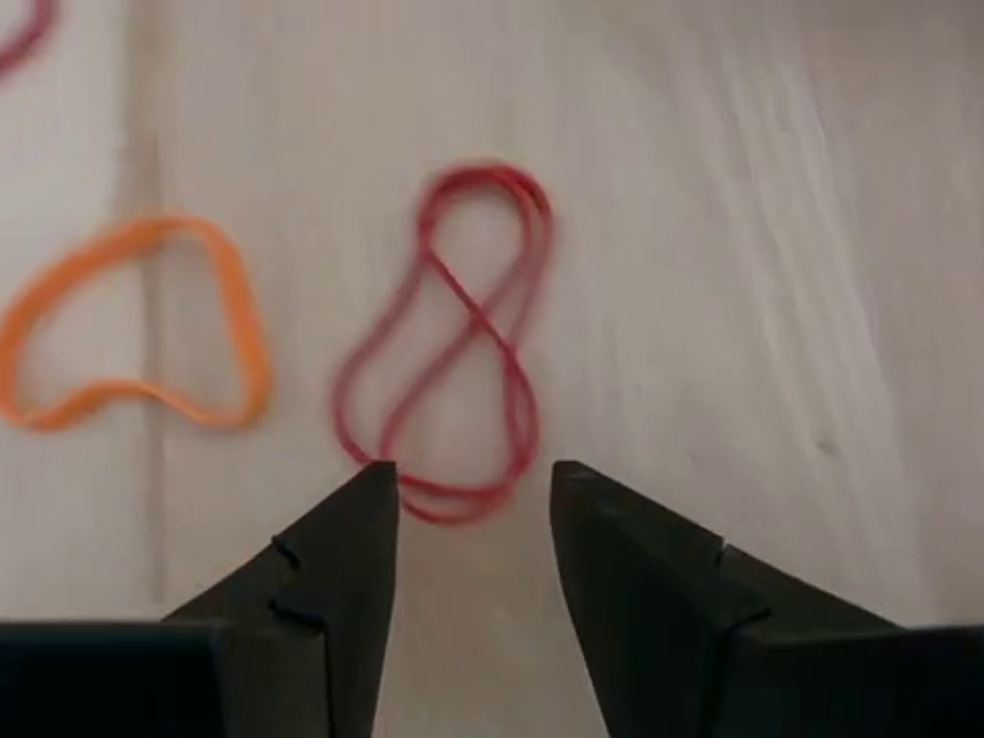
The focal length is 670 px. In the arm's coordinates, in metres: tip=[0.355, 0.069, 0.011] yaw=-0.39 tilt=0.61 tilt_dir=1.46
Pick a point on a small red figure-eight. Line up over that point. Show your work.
Small red figure-eight: pixel (445, 349)
Going straight down, the gripper lands at: (480, 492)
Error right in the picture ≈ -0.006 m
Error up in the picture ≈ 0.029 m
Picture right, in the arm's axes = (cos(yaw), sin(yaw)) = (cos(-0.39), sin(-0.39)) = (0.925, -0.380)
Picture up, in the arm's axes = (-sin(yaw), cos(yaw)) = (0.380, 0.925)
Move = error right × picture right + error up × picture up = -0.006 × (0.925, -0.380) + 0.029 × (0.380, 0.925) = (0.005, 0.029) m
Goal = tip + move = (0.355, 0.069) + (0.005, 0.029) = (0.360, 0.098) m
Length of the move = √(0.005² + 0.029²) = 0.029 m
Lined up before moving (within 0.02 m)? 0.029 ≥ 0.02, so no
